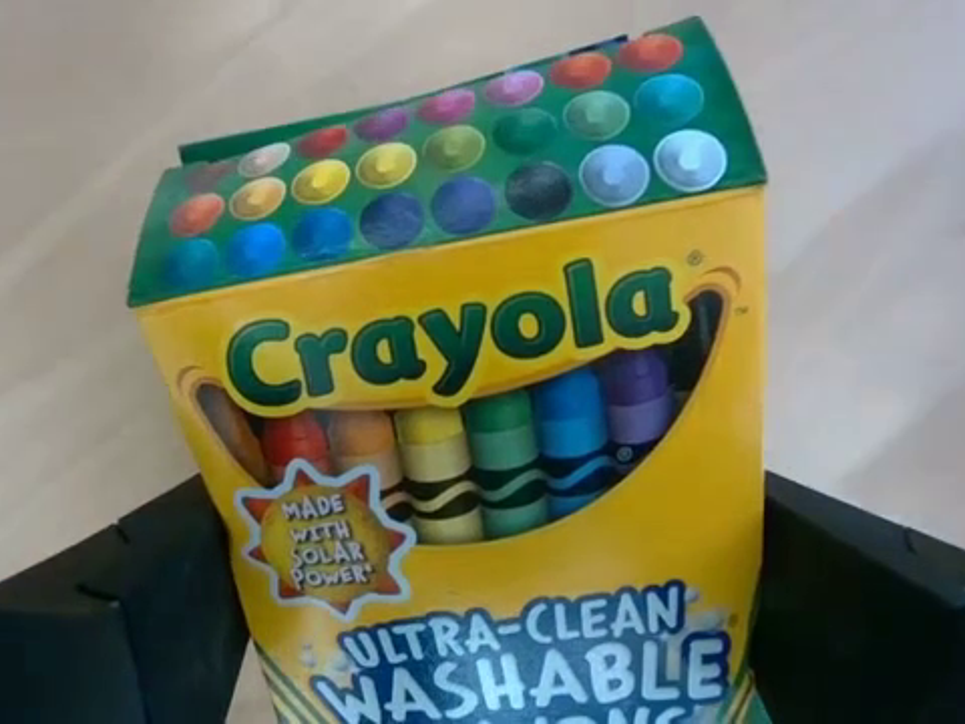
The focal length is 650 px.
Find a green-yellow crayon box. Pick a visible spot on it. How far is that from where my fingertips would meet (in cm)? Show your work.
Where the fingertips would meet: pixel (476, 482), depth ≈ 11.0 cm
Green-yellow crayon box: pixel (447, 288), depth ≈ 6.8 cm
Forward = object depth − fingertip depth = 6.8 − 11.0 = -4.2 cm
Right of the fingertips ≈ -0.7 cm
Down from the fingertips ≈ -2.7 cm
Total distance = √(forward² + right² + down²) = √((-4.2)² + (-0.7)² + (-2.7)²) = 5.0 cm
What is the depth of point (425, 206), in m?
0.070
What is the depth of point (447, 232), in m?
0.068
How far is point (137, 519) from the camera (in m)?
0.078
